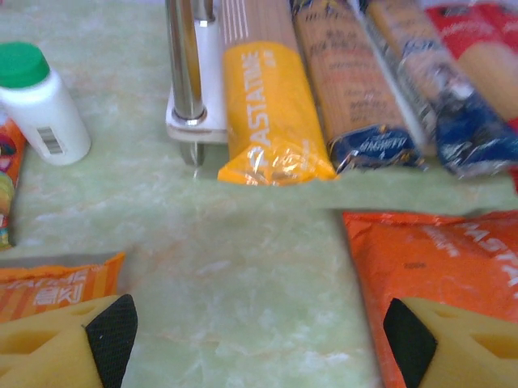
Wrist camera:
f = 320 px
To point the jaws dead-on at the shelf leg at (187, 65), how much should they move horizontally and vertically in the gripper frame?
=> 5.7 centimetres left, 4.1 centimetres up
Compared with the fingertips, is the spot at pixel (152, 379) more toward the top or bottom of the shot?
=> bottom
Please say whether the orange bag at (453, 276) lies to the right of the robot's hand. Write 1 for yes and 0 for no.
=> 1
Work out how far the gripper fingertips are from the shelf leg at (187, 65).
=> 19.2 centimetres
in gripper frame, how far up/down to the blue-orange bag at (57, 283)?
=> 8.6 centimetres down
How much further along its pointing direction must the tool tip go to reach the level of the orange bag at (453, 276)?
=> 11.5 centimetres
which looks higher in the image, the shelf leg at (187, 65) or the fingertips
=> the shelf leg at (187, 65)
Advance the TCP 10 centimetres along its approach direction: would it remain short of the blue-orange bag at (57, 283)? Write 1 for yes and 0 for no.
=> 0
